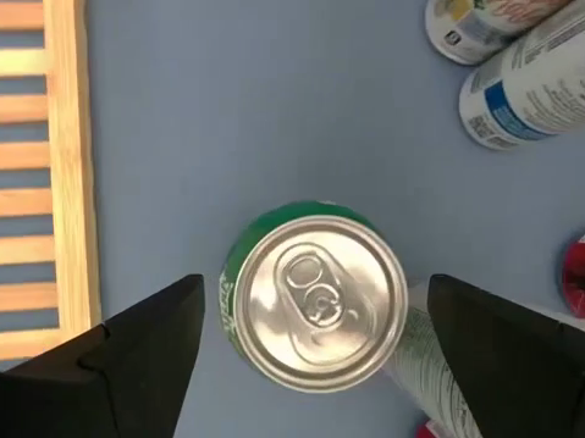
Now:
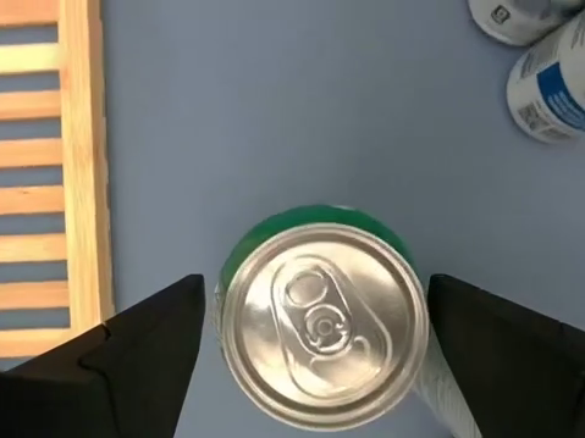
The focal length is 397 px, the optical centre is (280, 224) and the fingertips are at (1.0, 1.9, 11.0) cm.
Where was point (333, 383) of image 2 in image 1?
[328, 351]
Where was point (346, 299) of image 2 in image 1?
[338, 279]
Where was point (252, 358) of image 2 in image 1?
[258, 333]
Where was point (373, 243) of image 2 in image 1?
[360, 232]
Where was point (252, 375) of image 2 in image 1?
[258, 348]
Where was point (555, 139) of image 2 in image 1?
[499, 146]
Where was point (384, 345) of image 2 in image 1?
[370, 318]
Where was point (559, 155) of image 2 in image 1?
[505, 159]
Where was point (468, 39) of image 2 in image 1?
[425, 58]
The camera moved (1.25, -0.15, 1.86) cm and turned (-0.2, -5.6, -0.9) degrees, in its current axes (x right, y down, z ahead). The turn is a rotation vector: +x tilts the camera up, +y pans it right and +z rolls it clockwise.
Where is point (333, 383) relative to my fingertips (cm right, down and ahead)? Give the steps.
Same point in image 1: (328, 351)
Lens distortion: small
Without the rotation = (328, 351) rotated by (0.2, 5.6, 0.9) degrees = (366, 353)
Parallax in x = 366 - 333 = 33 px
Pixels from centre = 366 - 280 = 86 px
Depth = (focal length × move right - pixels from centre × move ahead) / parallax = (397 × 1.25 - 86 × 1.86) / 33 = (496.25 - 159.96) / 33 = 336.29 / 33 = 10.2 cm
Right of the camera = (x - centre x) × depth / focal length = (333 - 280) × 10.2 / 397 = 1.4 cm
Down from the camera = (y - centre y) × depth / focal length = (383 - 224) × 10.2 / 397 = 4.1 cm
From the fingertips = (right, down, depth) - fingertips = (1.4, 4.1, 10.2) - (1.0, 1.9, 11.0) = (0.4, 2.2, -0.8) cm
Between the fingers? no
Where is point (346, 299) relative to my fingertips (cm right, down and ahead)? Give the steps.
Same point in image 1: (338, 279)
Lens distortion: small
Without the rotation = (338, 279) rotated by (0.2, 5.6, 0.9) degrees = (377, 280)
Parallax in x = 377 - 346 = 31 px
Pixels from centre = 377 - 280 = 97 px
Depth = (focal length × move right - pixels from centre × move ahead) / parallax = (397 × 1.25 - 97 × 1.86) / 31 = (496.25 - 180.42) / 31 = 315.83 / 31 = 10.2 cm
Right of the camera = (x - centre x) × depth / focal length = (346 - 280) × 10.2 / 397 = 1.7 cm
Down from the camera = (y - centre y) × depth / focal length = (299 - 224) × 10.2 / 397 = 1.9 cm
From the fingertips = (right, down, depth) - fingertips = (1.7, 1.9, 10.2) - (1.0, 1.9, 11.0) = (0.7, 0.0, -0.8) cm
Between the fingers? yes
